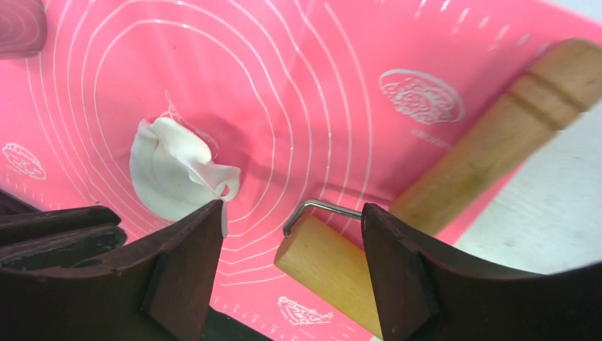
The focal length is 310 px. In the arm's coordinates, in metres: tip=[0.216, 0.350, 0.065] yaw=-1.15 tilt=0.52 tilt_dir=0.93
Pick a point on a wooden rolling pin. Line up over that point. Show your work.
Wooden rolling pin: at (554, 92)
Going straight down, the gripper lands at: (316, 165)
Error right in the image ≈ 0.104 m
Error up in the image ≈ 0.056 m
Image right, in the arm's axes = (cos(yaw), sin(yaw)) = (cos(-1.15), sin(-1.15)) = (0.408, -0.913)
Image up, in the arm's axes = (-sin(yaw), cos(yaw)) = (0.913, 0.408)
Move = error right × image right + error up × image up = 0.104 × (0.408, -0.913) + 0.056 × (0.913, 0.408) = (0.094, -0.072) m
Target = tip + move = (0.216, 0.350) + (0.094, -0.072) = (0.310, 0.278) m
Distance to move = √(0.094² + (-0.072)²) = 0.118 m
Lined up before the move (within 0.02 m)? 0.118 ≥ 0.02, so no
